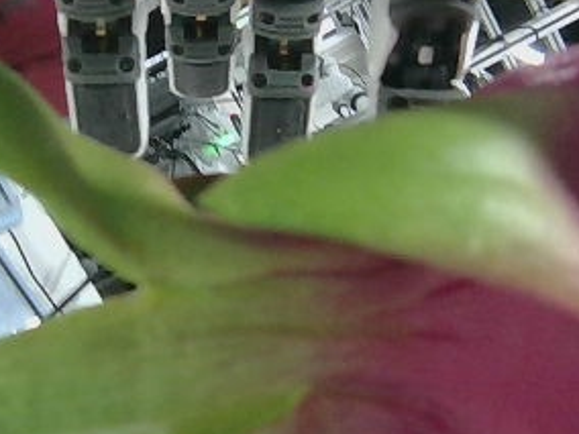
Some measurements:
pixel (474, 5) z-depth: 16.7 centimetres.
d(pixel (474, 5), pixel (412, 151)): 7.5 centimetres.
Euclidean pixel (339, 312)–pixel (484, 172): 2.3 centimetres.
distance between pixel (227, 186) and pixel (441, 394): 3.3 centimetres.
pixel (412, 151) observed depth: 10.1 centimetres.
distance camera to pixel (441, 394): 10.5 centimetres.
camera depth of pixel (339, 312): 10.8 centimetres.
